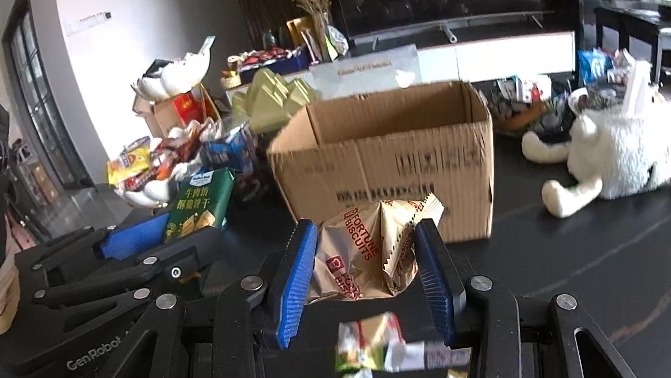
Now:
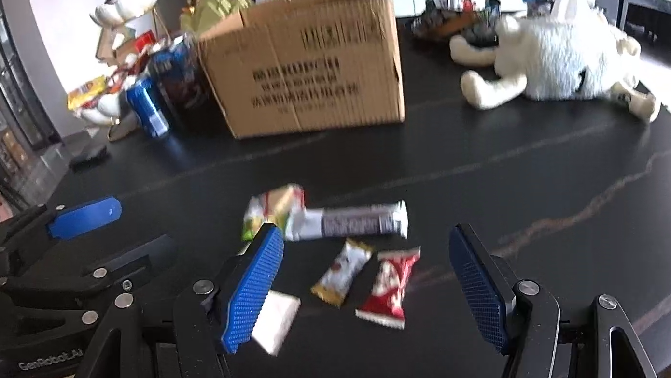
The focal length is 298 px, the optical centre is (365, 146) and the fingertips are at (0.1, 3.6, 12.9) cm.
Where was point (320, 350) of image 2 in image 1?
out of view
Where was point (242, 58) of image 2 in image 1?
[325, 178]
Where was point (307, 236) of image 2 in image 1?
[409, 368]
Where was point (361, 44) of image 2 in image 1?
[460, 170]
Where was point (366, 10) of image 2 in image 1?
[468, 136]
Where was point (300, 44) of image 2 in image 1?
[395, 169]
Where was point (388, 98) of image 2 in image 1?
[479, 218]
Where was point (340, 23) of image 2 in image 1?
[440, 150]
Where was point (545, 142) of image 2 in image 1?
[621, 247]
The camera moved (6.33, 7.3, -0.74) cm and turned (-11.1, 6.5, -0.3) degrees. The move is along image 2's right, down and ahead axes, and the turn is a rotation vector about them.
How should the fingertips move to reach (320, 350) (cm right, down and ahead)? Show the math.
Same point in image 1: out of view, so can't triangulate
Estimated depth ≈ 18.0 cm
Right of the camera ≈ -3.3 cm
Down from the camera ≈ 15.0 cm
Offset = (right, down, depth) − fingertips = (-3.3, 15.0, 18.0) − (0.1, 3.6, 12.9) = (-3.4, 11.4, 5.1) cm
Would closing now pinch that exact spot? no
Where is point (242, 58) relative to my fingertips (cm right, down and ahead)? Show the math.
Same point in image 1: (325, 178)
Lens distortion: too large to triangulate
Estimated depth ≈ 30.5 cm
Right of the camera ≈ -13.9 cm
Down from the camera ≈ -9.9 cm
Offset = (right, down, depth) − fingertips = (-13.9, -9.9, 30.5) − (0.1, 3.6, 12.9) = (-14.0, -13.5, 17.6) cm
Would closing now pinch that exact spot? no
